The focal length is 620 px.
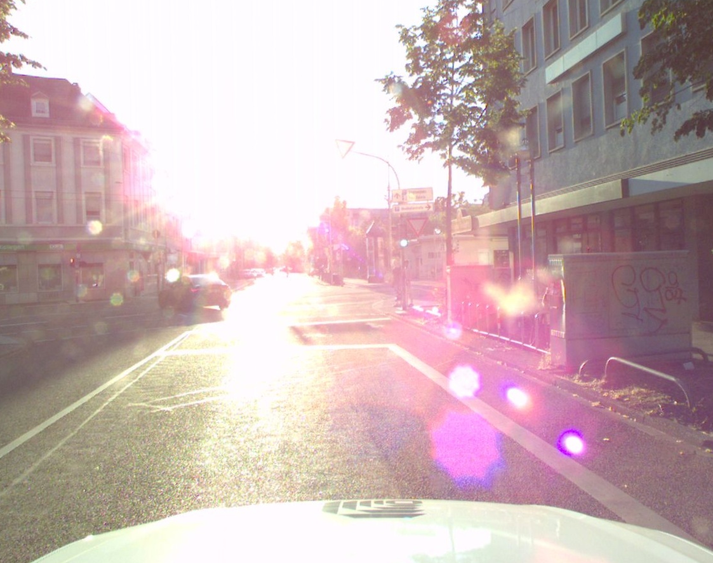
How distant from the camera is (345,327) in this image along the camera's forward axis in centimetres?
1628

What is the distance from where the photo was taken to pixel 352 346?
1230 cm

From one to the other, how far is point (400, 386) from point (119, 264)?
3739 centimetres

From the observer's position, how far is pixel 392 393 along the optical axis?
758 centimetres

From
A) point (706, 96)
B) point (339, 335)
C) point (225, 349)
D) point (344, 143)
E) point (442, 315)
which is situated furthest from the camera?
point (344, 143)

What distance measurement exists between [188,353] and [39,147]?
33600 mm

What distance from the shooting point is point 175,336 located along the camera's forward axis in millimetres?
15478

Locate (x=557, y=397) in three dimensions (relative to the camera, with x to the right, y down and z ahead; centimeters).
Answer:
(236, 134, 727)

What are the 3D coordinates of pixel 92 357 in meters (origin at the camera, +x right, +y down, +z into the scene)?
(-5.16, 1.46, 12.10)

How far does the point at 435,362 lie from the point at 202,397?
405 centimetres

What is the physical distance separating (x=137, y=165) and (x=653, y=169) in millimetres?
40334

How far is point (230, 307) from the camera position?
24.4 metres

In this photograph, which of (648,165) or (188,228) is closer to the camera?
(648,165)

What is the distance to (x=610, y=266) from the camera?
8.89 meters

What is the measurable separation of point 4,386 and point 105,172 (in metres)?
34.9

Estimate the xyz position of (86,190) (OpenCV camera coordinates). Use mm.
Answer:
(-17698, -5919, 40429)

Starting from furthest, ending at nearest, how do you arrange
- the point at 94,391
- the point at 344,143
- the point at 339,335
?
1. the point at 344,143
2. the point at 339,335
3. the point at 94,391

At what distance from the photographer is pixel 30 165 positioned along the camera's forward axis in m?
38.7

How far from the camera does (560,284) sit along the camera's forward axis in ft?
29.3

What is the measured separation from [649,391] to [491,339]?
5.47m

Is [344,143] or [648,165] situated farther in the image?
[344,143]

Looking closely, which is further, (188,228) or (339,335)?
(188,228)

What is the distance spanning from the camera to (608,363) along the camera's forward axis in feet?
29.2
